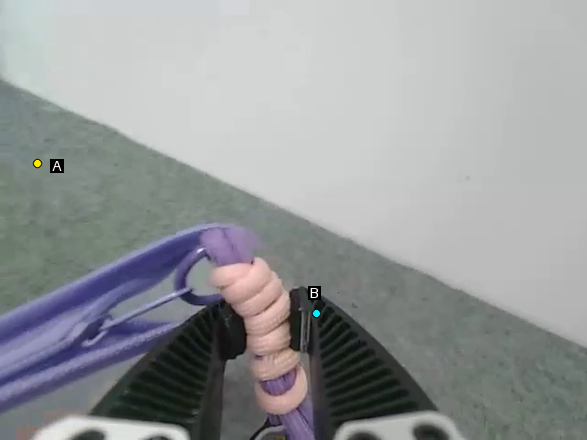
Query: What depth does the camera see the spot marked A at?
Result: about 412 mm
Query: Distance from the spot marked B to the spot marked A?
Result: about 408 mm
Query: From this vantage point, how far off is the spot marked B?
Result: about 115 mm
